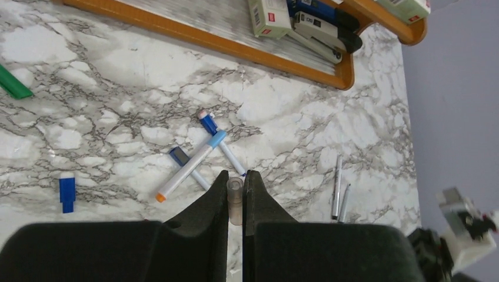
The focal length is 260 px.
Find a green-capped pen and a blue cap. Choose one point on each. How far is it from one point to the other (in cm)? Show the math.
Green-capped pen: at (11, 84), depth ~ 23.4 cm
Blue cap: at (219, 136), depth ~ 34.3 cm
Difference in the image plane ~ 18.4 cm
Depth difference = 34.3 - 23.4 = 10.9 cm
Total distance = sqrt(difference in the image plane**2 + depth difference**2) = sqrt(18.4**2 + 10.9**2) = 21.4 cm
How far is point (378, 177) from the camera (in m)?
0.60
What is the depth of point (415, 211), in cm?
69.7
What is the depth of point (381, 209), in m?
0.59
